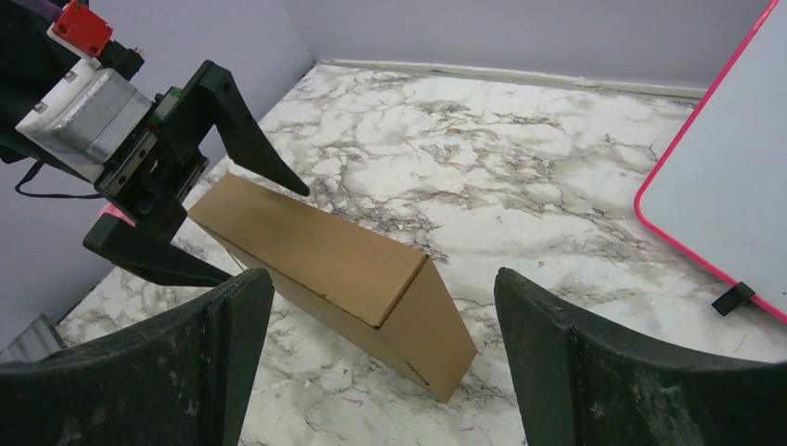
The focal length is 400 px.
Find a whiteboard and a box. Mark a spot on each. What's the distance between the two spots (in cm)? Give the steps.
Whiteboard: pixel (712, 195), depth ≈ 35.4 cm
Box: pixel (362, 281), depth ≈ 27.4 cm
Gap in the image plane ≈ 31.1 cm
Depth gap = 35.4 − 27.4 = 8.0 cm
Total distance = √(gap in the image plane² + depth gap²) = √(31.1² + 8.0²) = 32.1 cm
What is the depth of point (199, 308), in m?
0.101
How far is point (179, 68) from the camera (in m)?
0.743
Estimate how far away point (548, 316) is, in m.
0.095
